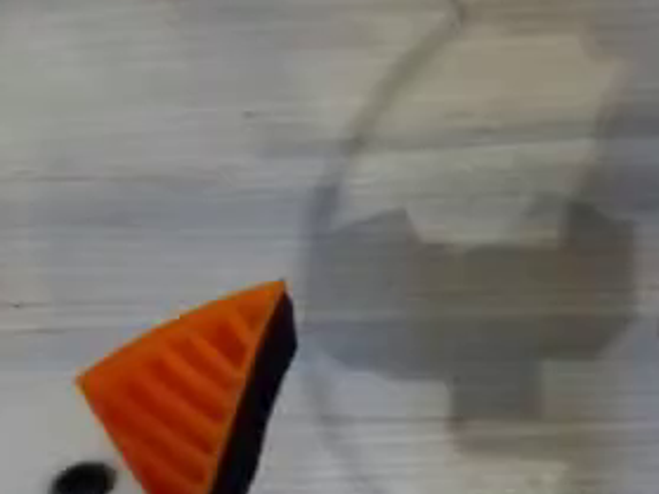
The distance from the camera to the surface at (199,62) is 11.3 in.
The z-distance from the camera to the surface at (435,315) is 11.3 in.
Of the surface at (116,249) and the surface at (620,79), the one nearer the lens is the surface at (620,79).
